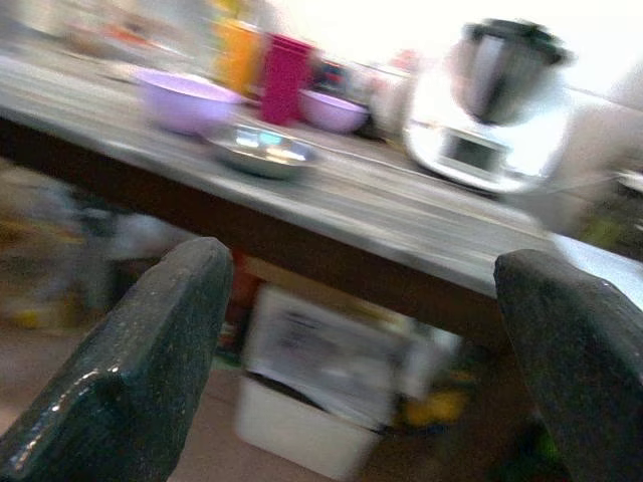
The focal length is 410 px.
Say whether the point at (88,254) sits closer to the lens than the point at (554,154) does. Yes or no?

no

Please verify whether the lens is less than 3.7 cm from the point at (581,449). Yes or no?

no

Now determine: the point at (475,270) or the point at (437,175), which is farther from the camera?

the point at (437,175)

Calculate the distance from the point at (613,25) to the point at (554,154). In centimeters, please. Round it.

34 cm

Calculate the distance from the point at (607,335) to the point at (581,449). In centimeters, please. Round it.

2 cm

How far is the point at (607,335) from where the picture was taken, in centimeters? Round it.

6 cm

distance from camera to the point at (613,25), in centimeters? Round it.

86 cm

